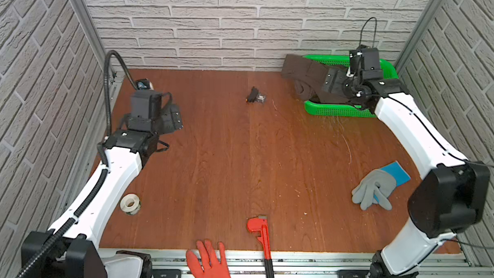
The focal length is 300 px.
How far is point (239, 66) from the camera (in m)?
1.259
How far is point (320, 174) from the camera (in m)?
0.958
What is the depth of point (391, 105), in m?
0.585
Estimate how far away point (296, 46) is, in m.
1.185
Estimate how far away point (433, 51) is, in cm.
104.7
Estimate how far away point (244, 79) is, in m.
1.241
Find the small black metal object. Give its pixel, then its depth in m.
(254, 96), 1.147 m
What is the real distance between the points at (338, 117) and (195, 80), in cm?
58.8
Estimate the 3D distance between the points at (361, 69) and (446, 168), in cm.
28.7
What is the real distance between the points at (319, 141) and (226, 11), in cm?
57.0
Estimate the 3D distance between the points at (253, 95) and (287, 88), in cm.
16.1
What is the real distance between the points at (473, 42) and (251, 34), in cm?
69.8
